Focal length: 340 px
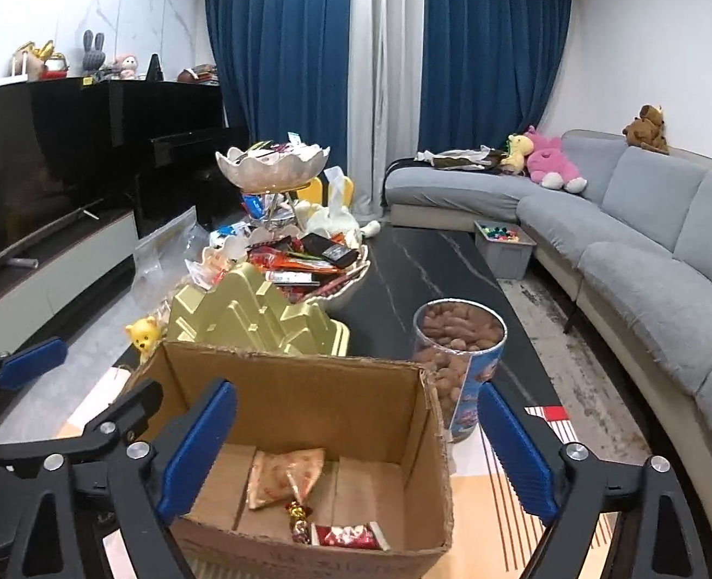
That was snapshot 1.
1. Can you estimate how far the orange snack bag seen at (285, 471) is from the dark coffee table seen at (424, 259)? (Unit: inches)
25.2 inches
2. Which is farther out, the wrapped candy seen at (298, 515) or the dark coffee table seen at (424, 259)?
the dark coffee table
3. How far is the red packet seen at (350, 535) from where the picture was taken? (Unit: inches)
9.0 inches
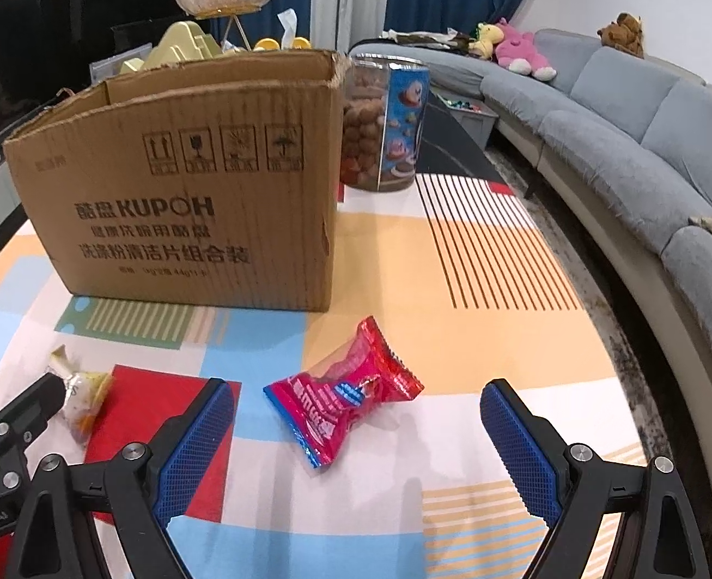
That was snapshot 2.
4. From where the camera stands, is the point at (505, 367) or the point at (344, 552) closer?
the point at (344, 552)
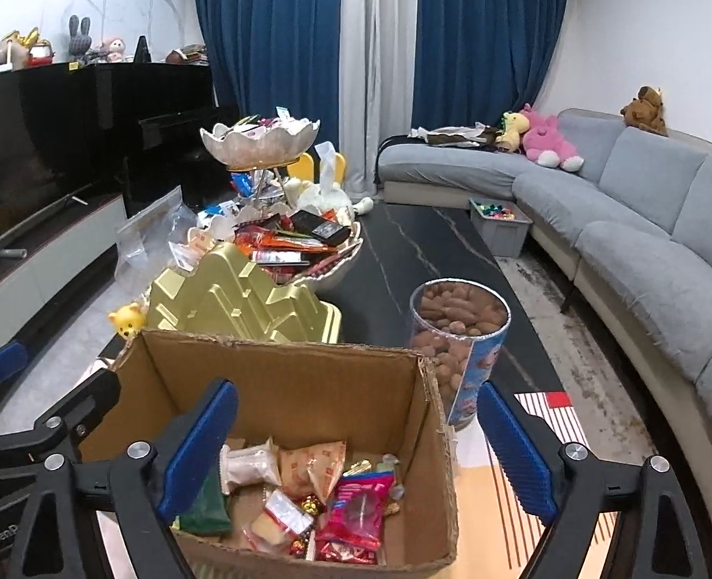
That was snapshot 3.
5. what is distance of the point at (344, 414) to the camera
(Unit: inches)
10.5 inches
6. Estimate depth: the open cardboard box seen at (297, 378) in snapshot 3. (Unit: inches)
9.6 inches
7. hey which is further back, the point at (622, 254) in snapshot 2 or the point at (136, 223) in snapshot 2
the point at (622, 254) in snapshot 2
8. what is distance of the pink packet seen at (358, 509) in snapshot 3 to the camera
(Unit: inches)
9.2 inches
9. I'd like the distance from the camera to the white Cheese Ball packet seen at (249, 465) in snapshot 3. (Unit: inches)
10.0 inches
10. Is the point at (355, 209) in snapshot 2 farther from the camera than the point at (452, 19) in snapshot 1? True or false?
false
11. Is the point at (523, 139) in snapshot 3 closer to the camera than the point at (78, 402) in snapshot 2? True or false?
false
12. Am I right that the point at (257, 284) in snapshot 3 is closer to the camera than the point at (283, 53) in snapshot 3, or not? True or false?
true
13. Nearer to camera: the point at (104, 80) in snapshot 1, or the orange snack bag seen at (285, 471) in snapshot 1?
the orange snack bag seen at (285, 471) in snapshot 1
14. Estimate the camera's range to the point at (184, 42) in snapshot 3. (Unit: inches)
77.6 inches
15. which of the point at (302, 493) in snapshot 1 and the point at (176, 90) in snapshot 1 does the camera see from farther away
the point at (176, 90) in snapshot 1
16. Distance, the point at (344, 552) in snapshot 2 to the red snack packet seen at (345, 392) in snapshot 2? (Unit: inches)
3.2 inches
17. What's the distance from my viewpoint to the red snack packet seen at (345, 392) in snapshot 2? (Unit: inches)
6.1 inches
